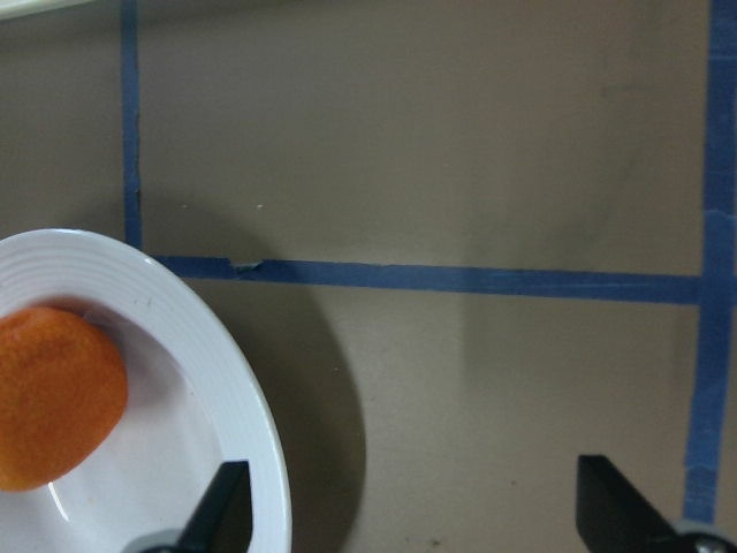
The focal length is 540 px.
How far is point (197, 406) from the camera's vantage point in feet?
0.797

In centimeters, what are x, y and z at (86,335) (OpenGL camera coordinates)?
(-12.4, -2.6, -23.3)

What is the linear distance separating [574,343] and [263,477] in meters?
0.129

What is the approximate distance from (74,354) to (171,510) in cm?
9.0

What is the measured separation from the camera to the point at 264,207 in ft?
0.767

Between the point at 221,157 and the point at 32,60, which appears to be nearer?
the point at 221,157

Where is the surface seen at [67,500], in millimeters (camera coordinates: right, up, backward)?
(-158, -116, -277)

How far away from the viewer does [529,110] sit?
19.5cm

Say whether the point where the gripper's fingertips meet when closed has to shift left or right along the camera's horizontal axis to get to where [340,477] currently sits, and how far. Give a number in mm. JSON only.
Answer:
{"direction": "left", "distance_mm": 25}

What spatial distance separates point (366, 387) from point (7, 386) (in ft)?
0.455

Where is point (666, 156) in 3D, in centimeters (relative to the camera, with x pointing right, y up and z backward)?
(10.0, 4.1, -18.1)

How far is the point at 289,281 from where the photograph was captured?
0.762 feet

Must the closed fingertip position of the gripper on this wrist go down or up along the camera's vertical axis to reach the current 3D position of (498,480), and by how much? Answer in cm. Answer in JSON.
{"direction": "down", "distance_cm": 2.2}

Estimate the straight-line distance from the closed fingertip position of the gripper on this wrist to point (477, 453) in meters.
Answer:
0.060

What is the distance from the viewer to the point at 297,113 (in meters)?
0.225

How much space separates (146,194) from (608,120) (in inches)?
7.94

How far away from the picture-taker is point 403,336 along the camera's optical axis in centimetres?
21.7

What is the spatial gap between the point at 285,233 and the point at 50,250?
10.3 cm

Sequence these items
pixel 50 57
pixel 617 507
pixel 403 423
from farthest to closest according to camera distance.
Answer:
1. pixel 50 57
2. pixel 403 423
3. pixel 617 507

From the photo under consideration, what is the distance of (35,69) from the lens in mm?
272

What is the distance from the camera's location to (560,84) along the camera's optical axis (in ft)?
0.625

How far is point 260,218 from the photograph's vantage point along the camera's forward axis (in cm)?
23.5

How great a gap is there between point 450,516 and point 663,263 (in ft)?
0.415

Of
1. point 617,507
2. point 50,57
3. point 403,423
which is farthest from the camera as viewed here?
point 50,57

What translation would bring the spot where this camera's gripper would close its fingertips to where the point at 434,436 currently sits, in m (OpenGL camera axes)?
(0.014, -0.007, -0.056)

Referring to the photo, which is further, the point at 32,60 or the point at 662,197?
the point at 32,60

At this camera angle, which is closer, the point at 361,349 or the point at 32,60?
the point at 361,349
